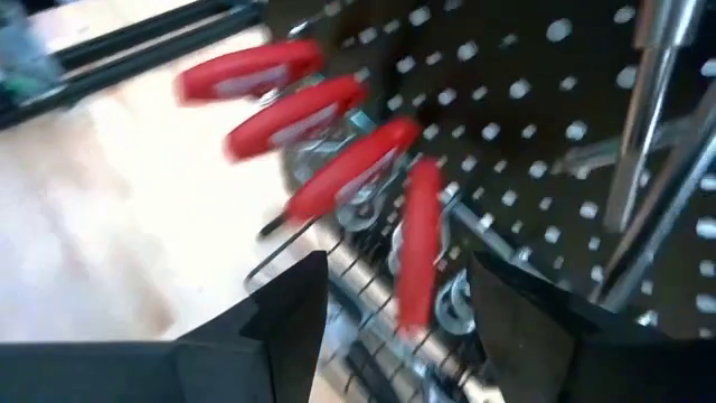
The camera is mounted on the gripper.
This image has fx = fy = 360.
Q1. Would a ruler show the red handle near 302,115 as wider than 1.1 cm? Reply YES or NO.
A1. YES.

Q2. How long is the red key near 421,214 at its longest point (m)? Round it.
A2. I'd guess 0.07 m.

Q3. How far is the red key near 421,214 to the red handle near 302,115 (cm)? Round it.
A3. The distance is about 7 cm.

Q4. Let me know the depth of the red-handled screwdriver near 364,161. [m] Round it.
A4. About 0.16 m from the camera.

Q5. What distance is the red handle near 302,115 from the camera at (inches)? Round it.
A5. Roughly 7 in from the viewpoint.

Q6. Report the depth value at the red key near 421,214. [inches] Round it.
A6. That's 6 in.

